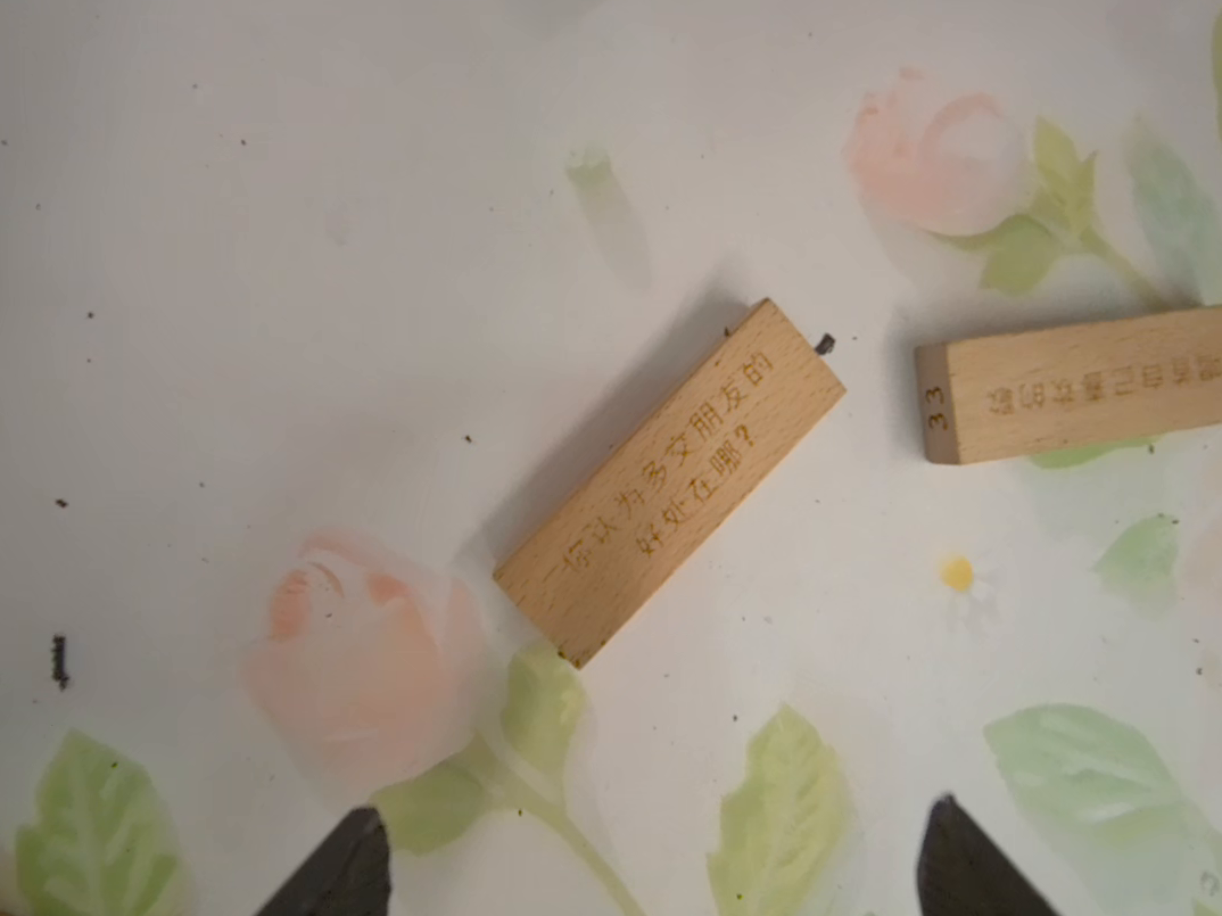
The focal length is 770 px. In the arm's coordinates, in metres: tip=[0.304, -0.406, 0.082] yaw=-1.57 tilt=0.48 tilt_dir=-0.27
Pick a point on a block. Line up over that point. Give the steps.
Block: pixel (1123, 378)
Spot straight below the gripper: (619, 669)
Offset right in the image ≈ 0.108 m
Offset up in the image ≈ 0.057 m
Image right, in the arm's axes = (cos(yaw), sin(yaw)) = (cos(-1.57), sin(-1.57)) = (0.001, -1.000)
Image up, in the arm's axes = (-sin(yaw), cos(yaw)) = (1.000, 0.001)
Move = offset right × image right + offset up × image up = 0.108 × (0.001, -1.000) + 0.057 × (1.000, 0.001) = (0.057, -0.108) m
Target = tip + move = (0.304, -0.406) + (0.057, -0.108) = (0.361, -0.514) m
Length of the move = √(0.057² + (-0.108)²) = 0.122 m
Lined up before moving (within 0.02 m)? 0.122 ≥ 0.02, so no
